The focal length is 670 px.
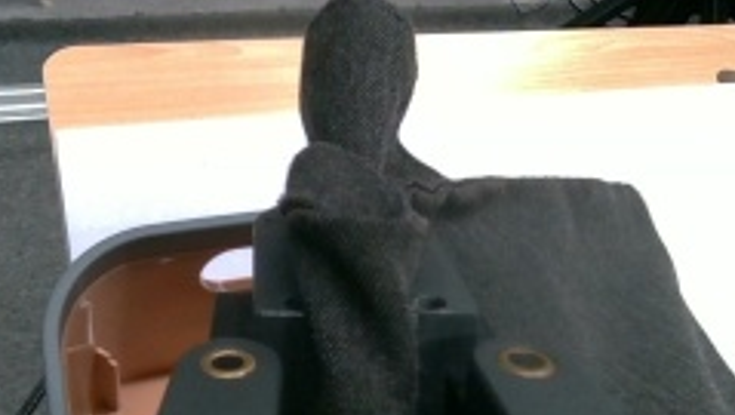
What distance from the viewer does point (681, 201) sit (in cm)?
44.6

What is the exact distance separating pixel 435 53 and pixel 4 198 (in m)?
0.808

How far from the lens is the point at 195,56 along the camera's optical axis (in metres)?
0.437

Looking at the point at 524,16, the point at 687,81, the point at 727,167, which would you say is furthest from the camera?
the point at 524,16

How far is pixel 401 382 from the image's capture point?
3.17 inches

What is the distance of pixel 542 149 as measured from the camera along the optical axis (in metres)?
0.442

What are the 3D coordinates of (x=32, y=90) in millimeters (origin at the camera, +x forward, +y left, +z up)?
(1140, 609, 214)

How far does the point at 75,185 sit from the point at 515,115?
28.3 centimetres

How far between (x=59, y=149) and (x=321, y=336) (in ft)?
0.952

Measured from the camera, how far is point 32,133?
1104 mm

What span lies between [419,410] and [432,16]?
1674 millimetres

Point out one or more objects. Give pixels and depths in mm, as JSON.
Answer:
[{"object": "grey-rimmed tray", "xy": [75, 296], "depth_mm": 189}]

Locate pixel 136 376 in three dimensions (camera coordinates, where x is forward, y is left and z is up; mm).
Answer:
(266, 96, -70)

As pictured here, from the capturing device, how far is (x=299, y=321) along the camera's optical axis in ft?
0.277

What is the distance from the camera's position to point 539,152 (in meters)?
0.439

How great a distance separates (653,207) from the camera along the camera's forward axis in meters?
0.434

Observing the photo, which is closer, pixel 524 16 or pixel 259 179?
pixel 259 179

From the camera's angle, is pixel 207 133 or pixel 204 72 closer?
pixel 207 133
